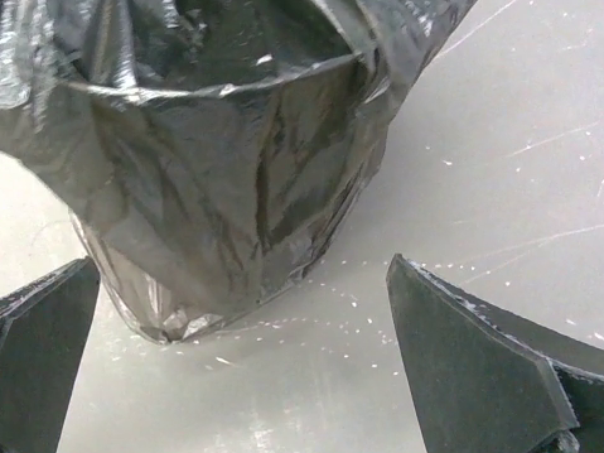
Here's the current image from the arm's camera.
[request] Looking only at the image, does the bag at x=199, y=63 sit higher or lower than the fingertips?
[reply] Higher.
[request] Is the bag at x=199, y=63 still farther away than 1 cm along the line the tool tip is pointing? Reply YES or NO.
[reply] YES.
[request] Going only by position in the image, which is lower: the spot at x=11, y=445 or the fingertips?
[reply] The spot at x=11, y=445.
